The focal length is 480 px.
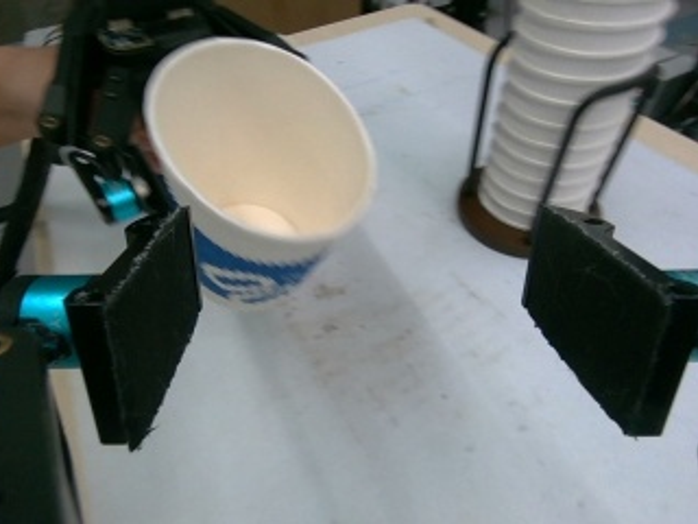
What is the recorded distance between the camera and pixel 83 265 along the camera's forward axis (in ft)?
1.172

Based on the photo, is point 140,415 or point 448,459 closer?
point 140,415

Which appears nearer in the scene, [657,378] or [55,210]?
[657,378]

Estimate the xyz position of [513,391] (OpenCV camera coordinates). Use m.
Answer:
(0.095, 0.075, 0.278)

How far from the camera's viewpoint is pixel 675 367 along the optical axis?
0.076 m

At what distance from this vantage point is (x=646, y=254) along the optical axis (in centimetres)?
35.0

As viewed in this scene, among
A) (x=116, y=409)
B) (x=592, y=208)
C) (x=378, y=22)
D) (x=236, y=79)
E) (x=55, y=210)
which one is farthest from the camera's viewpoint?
(x=378, y=22)

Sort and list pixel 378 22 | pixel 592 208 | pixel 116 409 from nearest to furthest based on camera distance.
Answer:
pixel 116 409, pixel 592 208, pixel 378 22

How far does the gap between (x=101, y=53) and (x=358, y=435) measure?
22.4 centimetres

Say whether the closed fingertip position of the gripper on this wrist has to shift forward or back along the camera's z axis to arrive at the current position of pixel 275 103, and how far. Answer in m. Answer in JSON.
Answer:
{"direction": "forward", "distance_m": 0.080}

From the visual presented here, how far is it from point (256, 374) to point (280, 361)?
0.017 metres

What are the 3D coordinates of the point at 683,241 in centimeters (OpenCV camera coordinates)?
(24.5, -1.5, 35.8)

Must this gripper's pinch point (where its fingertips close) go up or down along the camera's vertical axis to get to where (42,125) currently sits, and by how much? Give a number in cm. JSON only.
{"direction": "up", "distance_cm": 5.8}

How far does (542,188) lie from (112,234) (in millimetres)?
328

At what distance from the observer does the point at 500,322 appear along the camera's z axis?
31.2cm

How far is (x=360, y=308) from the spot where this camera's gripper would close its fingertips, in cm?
21.1

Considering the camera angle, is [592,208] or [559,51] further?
[592,208]

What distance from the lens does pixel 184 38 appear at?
0.665 ft

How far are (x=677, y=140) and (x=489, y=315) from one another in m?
0.286

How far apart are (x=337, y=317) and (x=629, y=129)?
230mm

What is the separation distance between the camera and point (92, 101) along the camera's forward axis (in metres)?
0.186

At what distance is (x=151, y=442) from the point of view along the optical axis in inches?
10.30

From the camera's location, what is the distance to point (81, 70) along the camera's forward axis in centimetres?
18.3

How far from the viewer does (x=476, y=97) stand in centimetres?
51.2

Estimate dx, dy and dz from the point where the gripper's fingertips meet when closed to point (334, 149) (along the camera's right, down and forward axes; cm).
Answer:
(-0.9, -5.2, 8.1)

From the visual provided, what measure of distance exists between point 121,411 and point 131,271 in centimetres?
2.2

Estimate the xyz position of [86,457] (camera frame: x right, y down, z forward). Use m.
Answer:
(-0.147, 0.109, 0.256)
